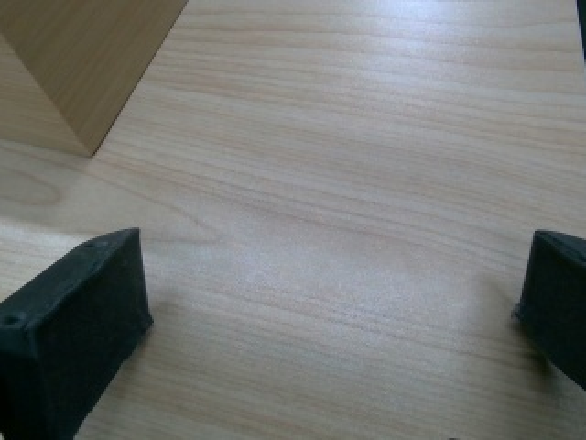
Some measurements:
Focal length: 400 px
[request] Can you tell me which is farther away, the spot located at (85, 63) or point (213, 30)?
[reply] point (213, 30)
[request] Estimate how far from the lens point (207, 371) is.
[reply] 9.2 cm
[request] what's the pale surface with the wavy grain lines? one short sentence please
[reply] it's a flat surface with a light wood-grain finish, probably a tabletop.
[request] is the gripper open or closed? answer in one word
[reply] open
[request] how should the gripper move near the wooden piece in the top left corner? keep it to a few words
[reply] slowly, without bumping it
